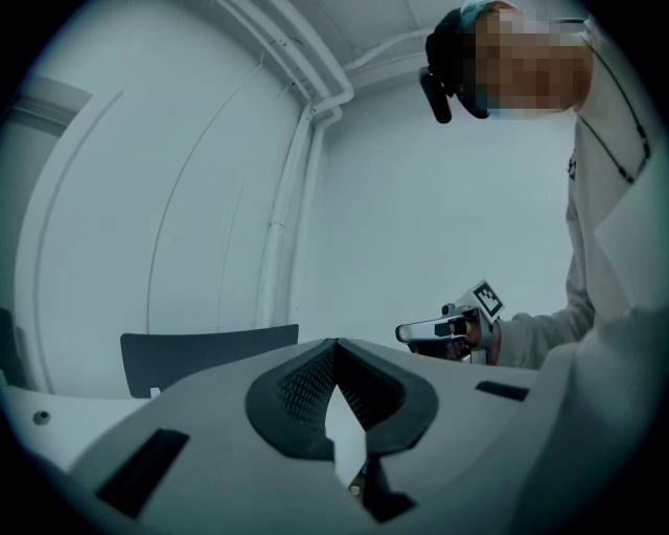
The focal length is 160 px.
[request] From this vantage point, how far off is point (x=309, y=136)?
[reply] Approx. 120.8 centimeters.
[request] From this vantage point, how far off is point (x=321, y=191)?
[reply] Approx. 121.9 centimeters.
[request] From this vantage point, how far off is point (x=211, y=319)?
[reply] Approx. 57.1 centimeters.
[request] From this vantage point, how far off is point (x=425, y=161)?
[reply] Approx. 94.6 centimeters.
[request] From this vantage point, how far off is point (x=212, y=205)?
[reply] Approx. 58.8 centimeters.
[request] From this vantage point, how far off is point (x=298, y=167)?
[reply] Approx. 105.2 centimeters.
